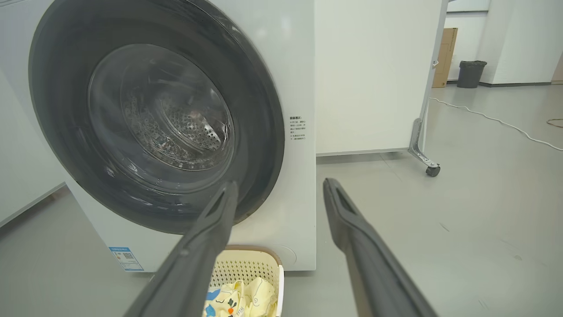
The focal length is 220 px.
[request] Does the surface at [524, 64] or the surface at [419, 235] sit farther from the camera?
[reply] the surface at [524, 64]
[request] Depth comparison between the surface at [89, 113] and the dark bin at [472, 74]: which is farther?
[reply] the dark bin at [472, 74]
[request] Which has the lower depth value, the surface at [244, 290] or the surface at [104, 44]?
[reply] the surface at [104, 44]
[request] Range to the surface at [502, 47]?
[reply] roughly 2363 mm
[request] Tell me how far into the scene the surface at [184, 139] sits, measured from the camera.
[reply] roughly 481 mm
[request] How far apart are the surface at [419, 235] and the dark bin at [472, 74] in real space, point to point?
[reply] roughly 3000 mm
